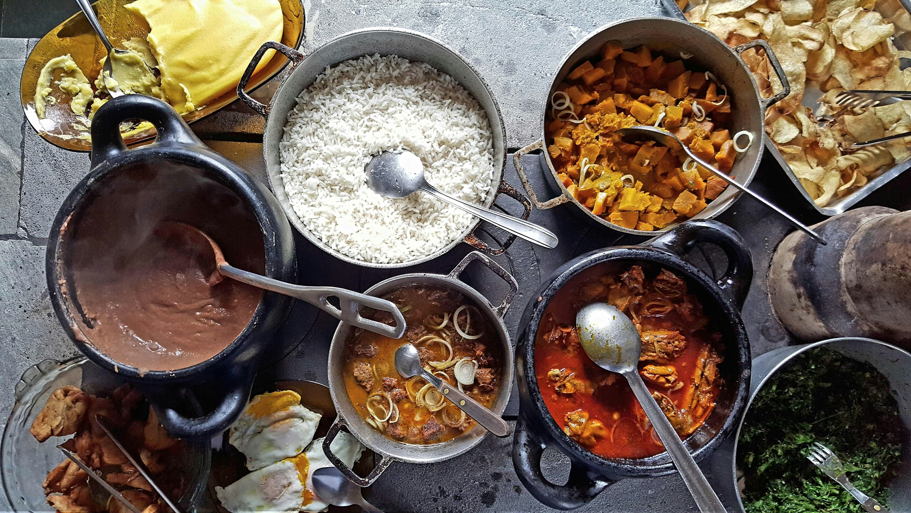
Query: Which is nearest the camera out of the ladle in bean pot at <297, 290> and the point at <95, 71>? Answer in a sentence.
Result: When the ladle in bean pot at <297, 290> and the point at <95, 71> are compared by distance to the camera, the closer is the ladle in bean pot at <297, 290>.
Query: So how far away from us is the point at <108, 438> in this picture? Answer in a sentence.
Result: The range from the camera to the point at <108, 438> is 0.896 meters.
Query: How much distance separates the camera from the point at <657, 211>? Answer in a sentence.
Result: The photo places the point at <657, 211> at a depth of 0.959 meters.
